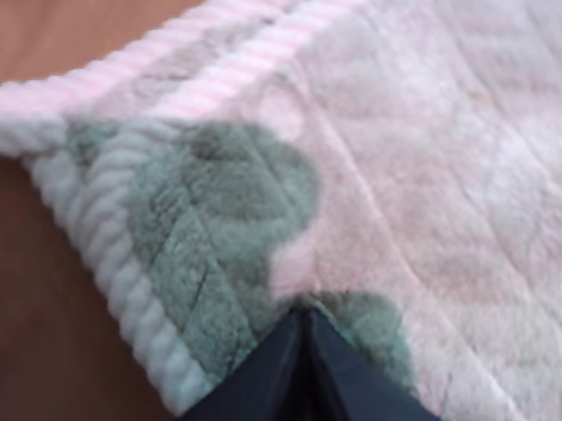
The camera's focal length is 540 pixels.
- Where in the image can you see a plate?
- This image doesn't seem to have a plate in it.
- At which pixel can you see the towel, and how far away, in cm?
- (468, 156), 14.1 cm
